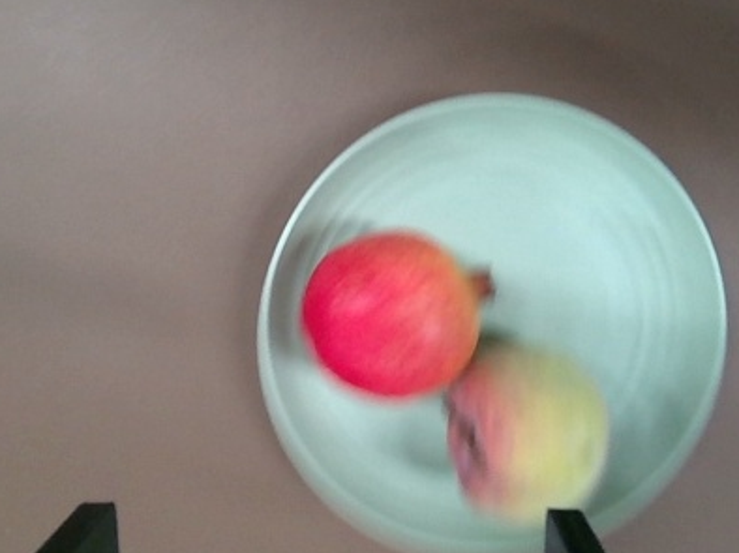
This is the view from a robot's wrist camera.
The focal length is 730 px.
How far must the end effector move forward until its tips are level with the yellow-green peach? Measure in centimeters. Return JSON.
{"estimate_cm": 14}
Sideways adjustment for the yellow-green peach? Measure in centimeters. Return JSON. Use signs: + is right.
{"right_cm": 7}
